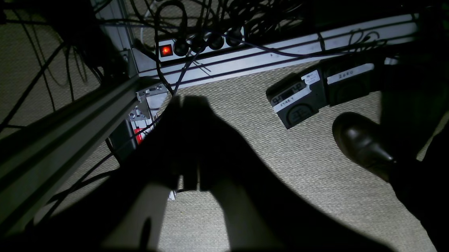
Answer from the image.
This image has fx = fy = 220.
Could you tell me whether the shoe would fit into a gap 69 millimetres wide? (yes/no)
No.
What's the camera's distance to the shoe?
About 616 millimetres.
